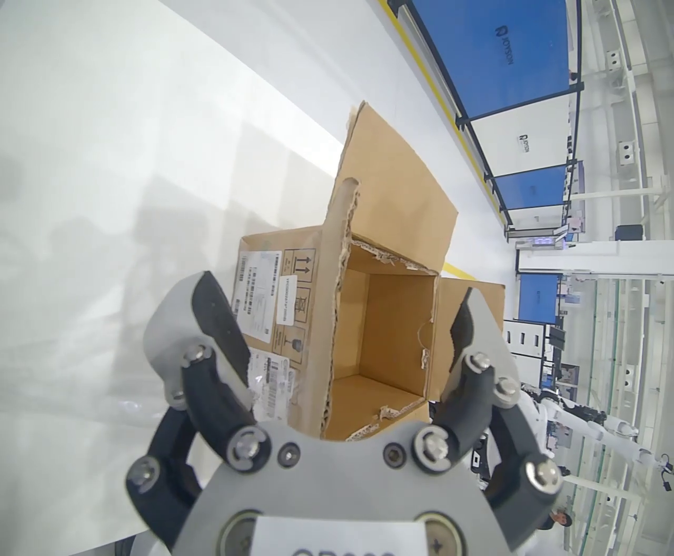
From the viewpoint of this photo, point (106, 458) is 23.6 centimeters away.
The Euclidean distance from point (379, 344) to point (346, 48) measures 170.5 centimeters.
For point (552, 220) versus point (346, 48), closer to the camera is point (346, 48).
